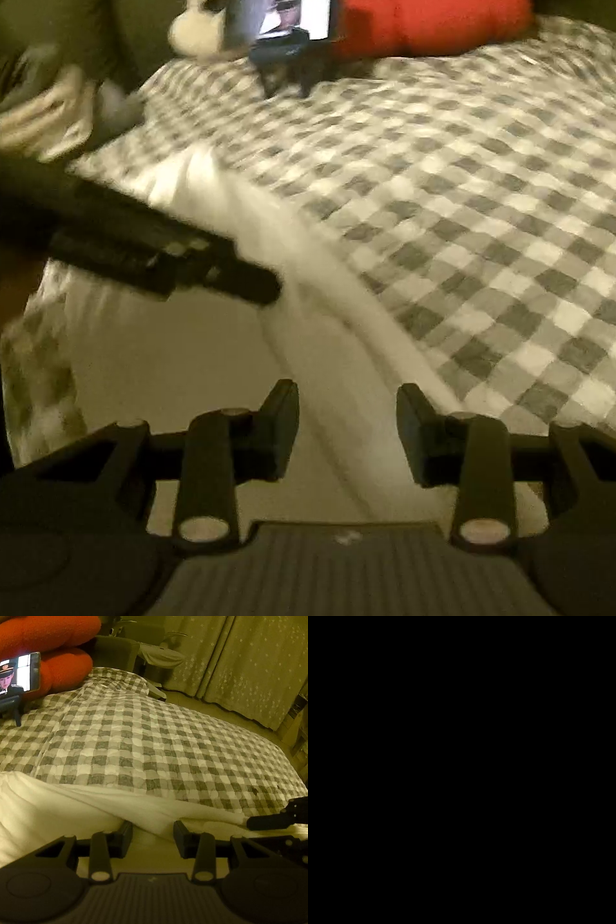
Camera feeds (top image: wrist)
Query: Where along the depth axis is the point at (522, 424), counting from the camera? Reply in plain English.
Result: Depth: 170 mm.
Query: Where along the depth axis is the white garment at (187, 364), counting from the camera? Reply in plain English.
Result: Depth: 221 mm.
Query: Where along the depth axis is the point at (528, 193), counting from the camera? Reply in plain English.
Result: Depth: 264 mm.
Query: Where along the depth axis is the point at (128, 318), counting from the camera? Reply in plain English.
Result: Depth: 250 mm.
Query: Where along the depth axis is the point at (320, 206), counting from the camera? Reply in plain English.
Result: Depth: 288 mm.
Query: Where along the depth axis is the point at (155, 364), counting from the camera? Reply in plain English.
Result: Depth: 225 mm.
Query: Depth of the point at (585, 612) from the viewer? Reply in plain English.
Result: Its depth is about 38 mm.
